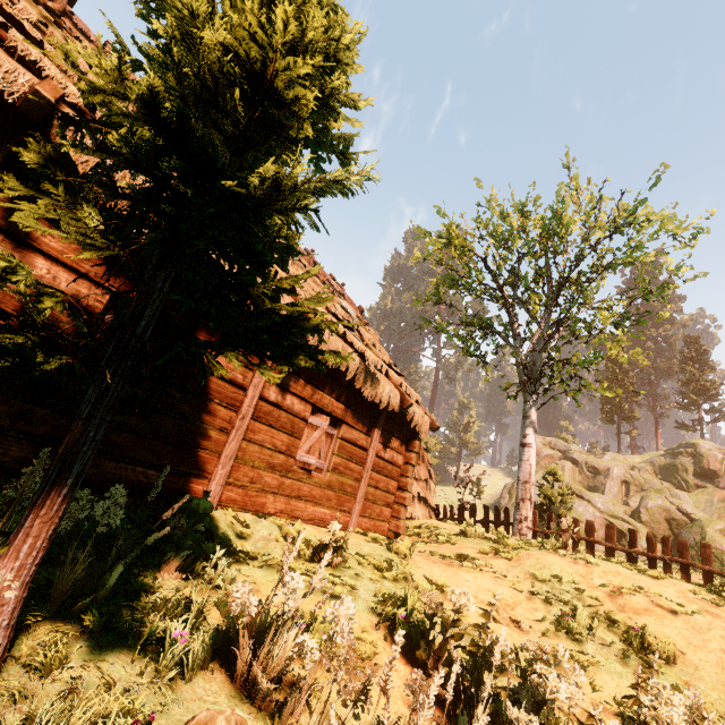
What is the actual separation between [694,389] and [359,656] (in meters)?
57.3

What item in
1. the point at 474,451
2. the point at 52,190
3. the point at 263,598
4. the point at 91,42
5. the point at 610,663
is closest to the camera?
the point at 52,190

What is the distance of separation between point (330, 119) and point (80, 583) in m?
4.23

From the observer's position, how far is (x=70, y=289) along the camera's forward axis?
4.16 metres

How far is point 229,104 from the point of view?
172 cm

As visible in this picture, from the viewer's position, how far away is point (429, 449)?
144 ft

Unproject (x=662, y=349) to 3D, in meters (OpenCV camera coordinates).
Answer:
(51.30, -2.23, 62.06)

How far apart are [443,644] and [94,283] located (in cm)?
564

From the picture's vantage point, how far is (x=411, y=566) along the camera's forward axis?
240 inches

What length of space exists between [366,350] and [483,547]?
17.6 feet

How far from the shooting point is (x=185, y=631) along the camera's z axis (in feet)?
9.08

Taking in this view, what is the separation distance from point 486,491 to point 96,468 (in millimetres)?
66916

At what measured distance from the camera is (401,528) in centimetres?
973

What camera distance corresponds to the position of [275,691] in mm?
2924

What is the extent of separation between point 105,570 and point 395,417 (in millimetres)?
7843

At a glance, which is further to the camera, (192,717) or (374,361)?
(374,361)

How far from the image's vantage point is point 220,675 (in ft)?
9.27

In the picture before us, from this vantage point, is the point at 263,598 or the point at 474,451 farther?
the point at 474,451

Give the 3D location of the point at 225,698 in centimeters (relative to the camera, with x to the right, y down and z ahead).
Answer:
(-100, 246, 266)

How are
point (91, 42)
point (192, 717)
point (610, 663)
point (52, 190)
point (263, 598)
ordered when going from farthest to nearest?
1. point (91, 42)
2. point (610, 663)
3. point (263, 598)
4. point (52, 190)
5. point (192, 717)

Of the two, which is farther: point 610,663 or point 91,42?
point 91,42

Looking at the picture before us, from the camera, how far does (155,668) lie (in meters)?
2.63

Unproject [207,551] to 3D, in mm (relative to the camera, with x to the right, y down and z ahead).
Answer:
(-1833, 2236, 4297)
